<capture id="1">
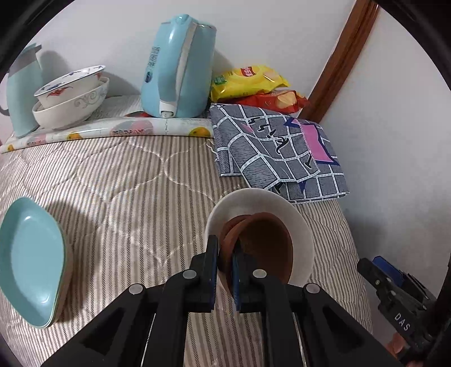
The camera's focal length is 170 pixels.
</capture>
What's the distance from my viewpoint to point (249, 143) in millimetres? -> 227 mm
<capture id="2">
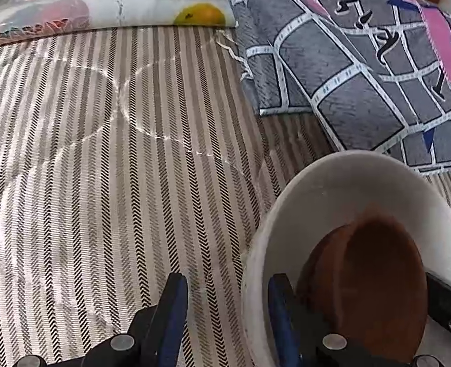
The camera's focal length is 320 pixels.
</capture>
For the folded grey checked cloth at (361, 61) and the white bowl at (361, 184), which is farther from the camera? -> The folded grey checked cloth
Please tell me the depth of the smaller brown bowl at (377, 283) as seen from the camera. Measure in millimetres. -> 123 mm
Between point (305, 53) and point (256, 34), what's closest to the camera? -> Point (305, 53)
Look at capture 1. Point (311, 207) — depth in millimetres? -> 287 mm
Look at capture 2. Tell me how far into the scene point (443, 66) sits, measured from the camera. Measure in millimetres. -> 219 mm
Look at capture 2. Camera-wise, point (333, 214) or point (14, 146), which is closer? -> Point (333, 214)
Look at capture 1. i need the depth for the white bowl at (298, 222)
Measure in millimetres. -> 188 mm
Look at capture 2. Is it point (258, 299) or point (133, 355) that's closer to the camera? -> Point (133, 355)
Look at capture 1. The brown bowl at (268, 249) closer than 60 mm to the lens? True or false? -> False
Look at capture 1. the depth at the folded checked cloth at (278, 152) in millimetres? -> 279 mm
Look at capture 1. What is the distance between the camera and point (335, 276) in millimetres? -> 220 mm
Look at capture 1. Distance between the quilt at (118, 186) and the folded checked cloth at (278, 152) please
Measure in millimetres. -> 259 mm
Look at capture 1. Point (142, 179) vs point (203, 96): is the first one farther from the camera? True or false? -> False
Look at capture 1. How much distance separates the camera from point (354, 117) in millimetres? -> 349 mm
